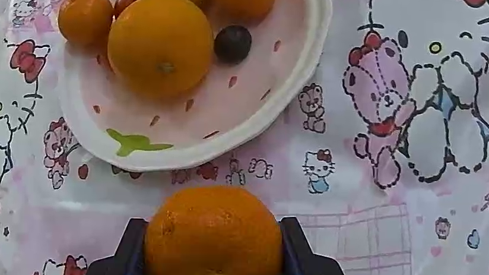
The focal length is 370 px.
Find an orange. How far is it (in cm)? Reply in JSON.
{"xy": [213, 243], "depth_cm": 9.6}
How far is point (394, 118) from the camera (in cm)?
17.0
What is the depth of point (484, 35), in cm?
14.7
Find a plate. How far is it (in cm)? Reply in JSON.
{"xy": [133, 133], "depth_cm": 23.2}
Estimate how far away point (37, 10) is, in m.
0.311
